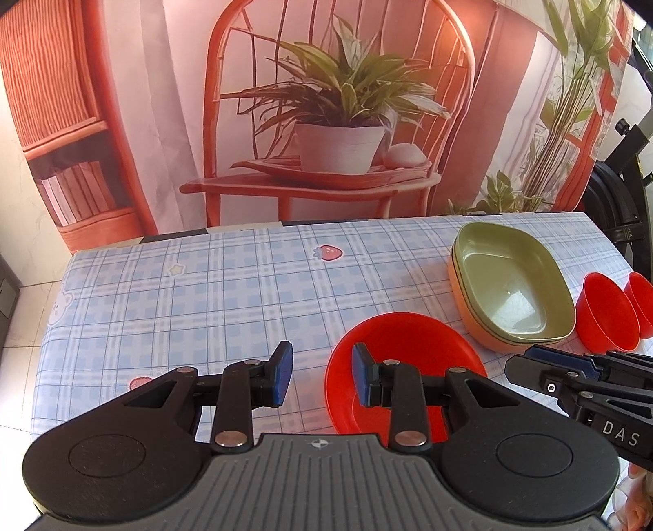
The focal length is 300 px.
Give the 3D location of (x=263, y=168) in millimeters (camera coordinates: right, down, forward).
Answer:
(-89, -168, 454)

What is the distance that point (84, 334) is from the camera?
0.230m

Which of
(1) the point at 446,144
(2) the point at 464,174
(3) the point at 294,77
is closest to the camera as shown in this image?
(3) the point at 294,77

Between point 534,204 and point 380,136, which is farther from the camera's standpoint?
point 534,204

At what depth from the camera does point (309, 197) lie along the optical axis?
19.98 inches

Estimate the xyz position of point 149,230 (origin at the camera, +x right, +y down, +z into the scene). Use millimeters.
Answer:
(-305, -81, 480)

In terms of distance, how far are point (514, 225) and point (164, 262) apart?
484 mm

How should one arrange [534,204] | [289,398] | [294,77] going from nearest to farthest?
[289,398]
[294,77]
[534,204]

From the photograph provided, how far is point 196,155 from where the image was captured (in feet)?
1.350

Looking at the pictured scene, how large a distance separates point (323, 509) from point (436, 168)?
0.580m

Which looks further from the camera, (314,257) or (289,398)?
(314,257)

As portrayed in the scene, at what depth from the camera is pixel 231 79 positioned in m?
0.328

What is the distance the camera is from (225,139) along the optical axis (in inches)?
15.82

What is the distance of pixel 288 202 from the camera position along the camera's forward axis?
1.682 ft

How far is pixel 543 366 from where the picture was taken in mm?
166

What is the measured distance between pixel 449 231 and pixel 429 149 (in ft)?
0.653

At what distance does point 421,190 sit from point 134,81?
1.712 ft

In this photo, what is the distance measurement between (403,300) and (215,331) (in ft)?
0.582

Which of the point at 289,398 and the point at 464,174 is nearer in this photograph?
the point at 289,398

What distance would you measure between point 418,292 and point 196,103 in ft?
1.221

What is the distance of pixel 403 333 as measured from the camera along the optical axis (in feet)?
0.704

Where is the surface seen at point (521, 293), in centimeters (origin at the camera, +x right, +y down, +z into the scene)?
(22.9, 2.0, 29.2)

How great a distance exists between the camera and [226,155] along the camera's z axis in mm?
424
